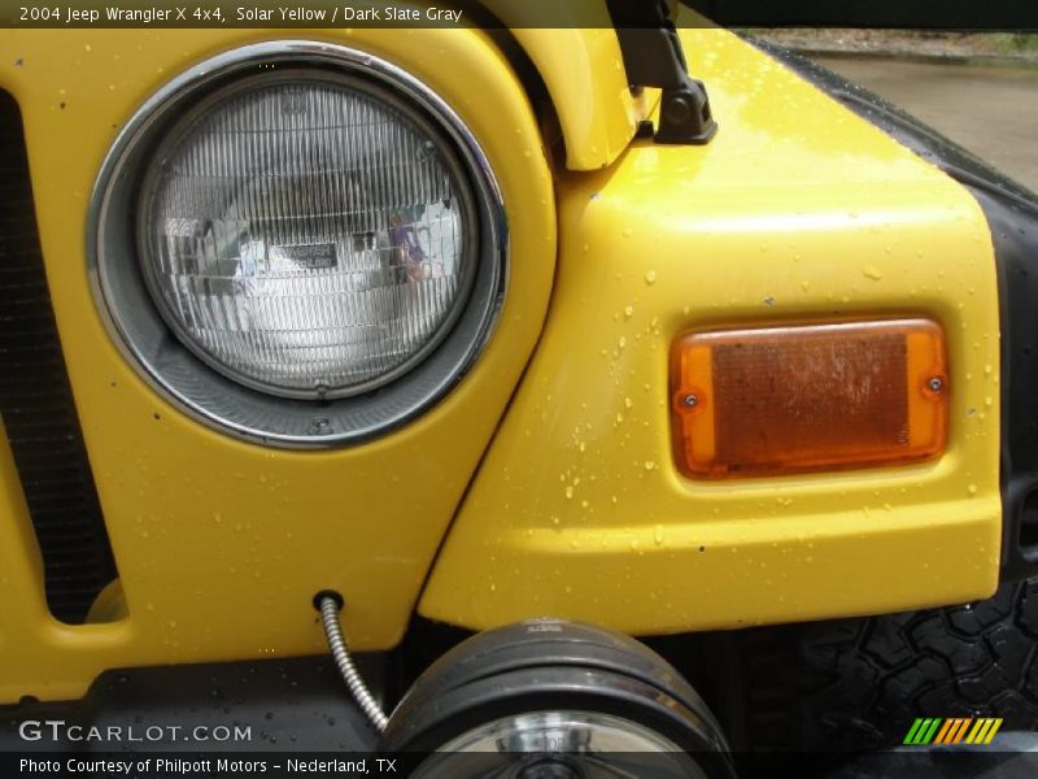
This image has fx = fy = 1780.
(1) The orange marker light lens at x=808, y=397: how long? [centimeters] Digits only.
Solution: 14.2
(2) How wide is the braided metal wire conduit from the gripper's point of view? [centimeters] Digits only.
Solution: 0.8
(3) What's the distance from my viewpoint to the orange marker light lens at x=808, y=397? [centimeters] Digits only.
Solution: 92.5
